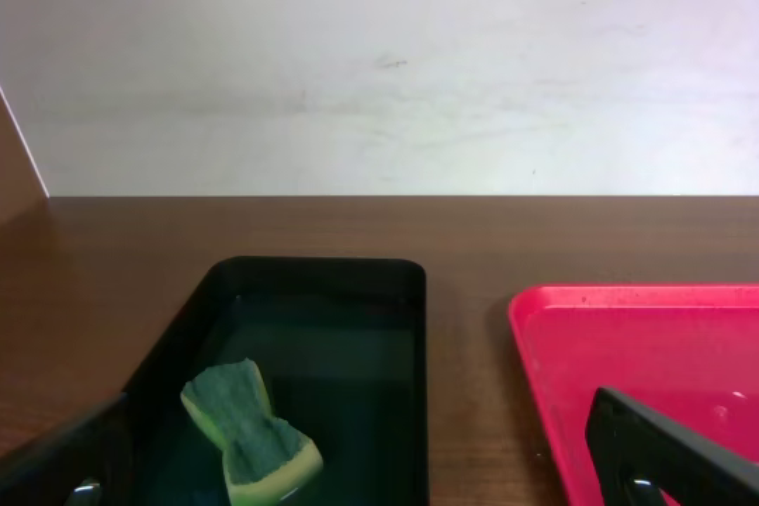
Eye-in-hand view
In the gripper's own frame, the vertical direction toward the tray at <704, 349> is down.
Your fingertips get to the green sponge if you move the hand 0.05 m to the left, 0.14 m down and 0.11 m forward.
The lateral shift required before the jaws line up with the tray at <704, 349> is 0.25 m to the right.
